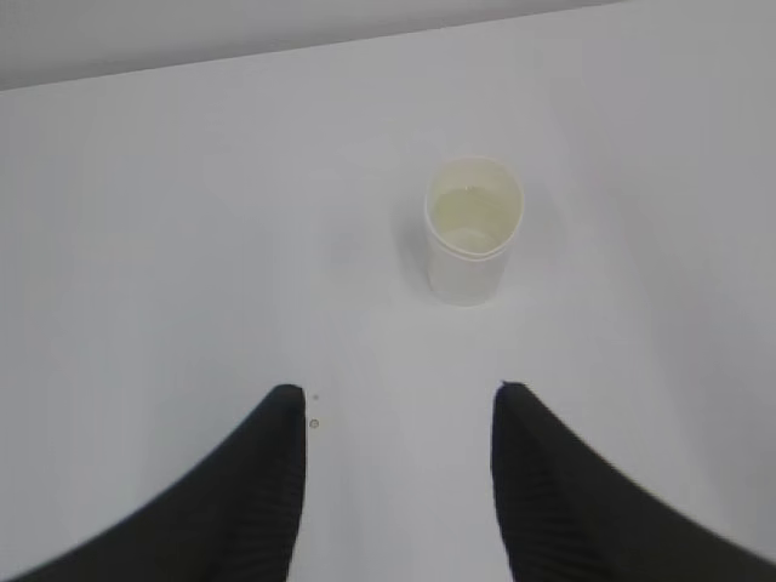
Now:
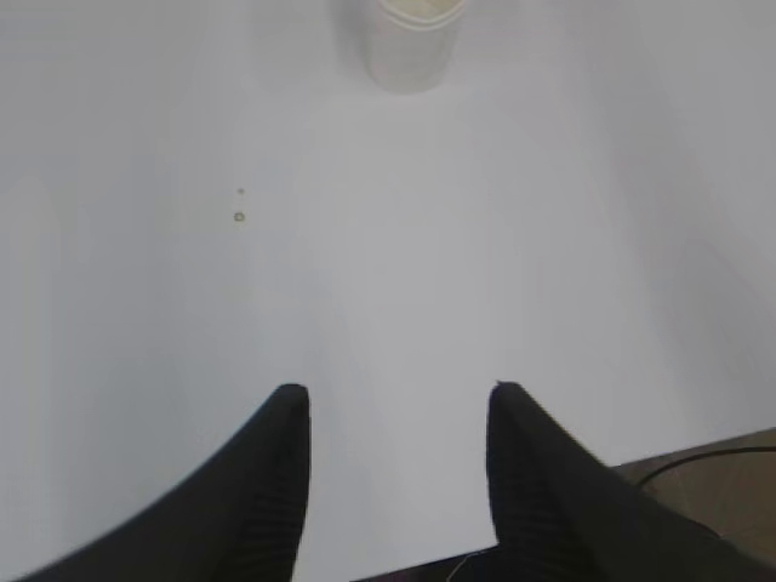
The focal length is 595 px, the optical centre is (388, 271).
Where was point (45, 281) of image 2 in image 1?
[137, 489]
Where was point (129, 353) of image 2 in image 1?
hidden
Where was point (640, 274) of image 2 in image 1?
[710, 483]
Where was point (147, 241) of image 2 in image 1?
hidden
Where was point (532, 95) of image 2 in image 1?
[581, 304]
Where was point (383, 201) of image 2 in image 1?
[447, 407]
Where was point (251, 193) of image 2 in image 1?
[325, 401]
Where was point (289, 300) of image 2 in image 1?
[358, 508]
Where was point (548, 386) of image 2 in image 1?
out of view
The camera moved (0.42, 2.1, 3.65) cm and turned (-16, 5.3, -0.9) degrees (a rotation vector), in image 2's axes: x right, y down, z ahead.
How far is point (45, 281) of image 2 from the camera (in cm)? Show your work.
Match in image 1: (137, 489)
Lens distortion: small
Corrected for the turn = (137, 489) rotated by (16, -5.3, 0.9) degrees = (85, 315)
Disparity in x = 85 - 45 = 40 px
Pixels from centre = 85 - 388 = -303 px
Depth = (focal length × move right - pixels from centre × move ahead) / disparity = (595 × 0.42 - (-303) × 3.65) / 40 = (249.9 - (-1105.95)) / 40 = 1355.85 / 40 = 33.9 cm
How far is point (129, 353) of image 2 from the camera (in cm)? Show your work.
Match in image 1: hidden, so can't triangulate
Depth ≈ 34.0 cm
